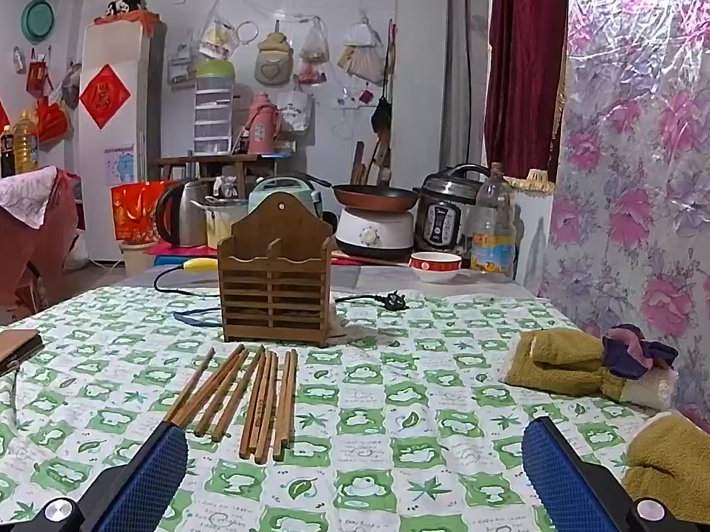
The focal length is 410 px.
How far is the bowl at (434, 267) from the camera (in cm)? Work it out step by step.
Real span ≈ 11.2 cm
Edge pixels: (411, 267), (460, 267)
Span in pixels = 460 - 411 = 49 px
Depth = focal length · real span / span in pixels = 410 · 11.2 / 49 = 93.7 cm
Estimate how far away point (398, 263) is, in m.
1.118
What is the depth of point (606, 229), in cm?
64.1
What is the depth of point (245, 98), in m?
2.369
